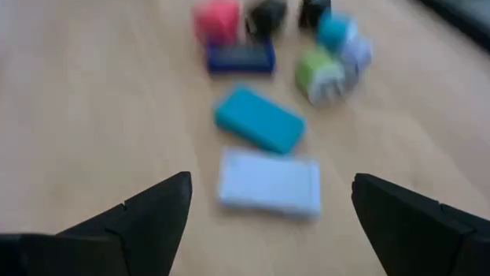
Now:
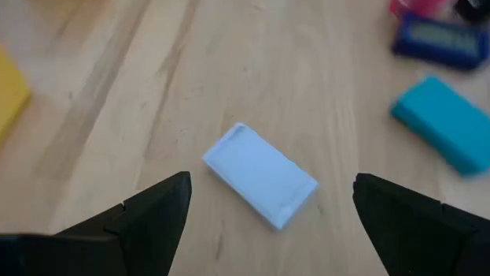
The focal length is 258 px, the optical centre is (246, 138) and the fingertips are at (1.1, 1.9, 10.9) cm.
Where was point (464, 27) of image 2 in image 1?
[255, 46]
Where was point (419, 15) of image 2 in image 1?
[219, 43]
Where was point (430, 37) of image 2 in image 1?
[232, 58]
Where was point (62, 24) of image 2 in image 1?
out of view
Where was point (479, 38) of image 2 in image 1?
[267, 50]
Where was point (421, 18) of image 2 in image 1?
[223, 45]
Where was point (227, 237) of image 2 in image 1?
out of view
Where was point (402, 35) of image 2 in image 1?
[211, 62]
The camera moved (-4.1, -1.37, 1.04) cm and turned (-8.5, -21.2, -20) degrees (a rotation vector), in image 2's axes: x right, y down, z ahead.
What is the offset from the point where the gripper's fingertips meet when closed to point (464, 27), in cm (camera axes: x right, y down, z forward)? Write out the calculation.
Match in image 1: (255, 46)
Lens distortion: small
With the camera's turn undone = (255, 46) rotated by (8.5, 21.2, 20) degrees = (405, 16)
Parallax in x = 405 − 464 = -59 px
Pixels from centre = 405 − 246 = 159 px
Depth = (focal length × move right − pixels from centre × move ahead) / parallax = (258 × (-4.1) − 159 × 1.04) / (-59) = (-1057.8 − 165.36) / (-59) = -1223.16 / (-59) = 20.7 cm
Right of the camera ≈ 17.7 cm
Down from the camera ≈ -9.0 cm
Offset = (right, down, depth) − fingertips = (17.7, -9.0, 20.7) − (1.1, 1.9, 10.9) = (16.6, -10.9, 9.8) cm
Between the fingers? no
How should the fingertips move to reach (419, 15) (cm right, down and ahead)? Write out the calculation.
Match in image 1: (219, 43)
Lens distortion: small
With the camera's turn undone = (219, 43) rotated by (8.5, 21.2, 20) degrees = (363, 4)
Parallax in x = 363 − 419 = -56 px
Pixels from centre = 363 − 246 = 117 px
Depth = (focal length × move right − pixels from centre × move ahead) / parallax = (258 × (-4.1) − 117 × 1.04) / (-56) = (-1057.8 − 121.68) / (-56) = -1179.48 / (-56) = 21.1 cm
Right of the camera ≈ 14.4 cm
Down from the camera ≈ -10.2 cm
Offset = (right, down, depth) − fingertips = (14.4, -10.2, 21.1) − (1.1, 1.9, 10.9) = (13.3, -12.1, 10.2) cm
Between the fingers? no
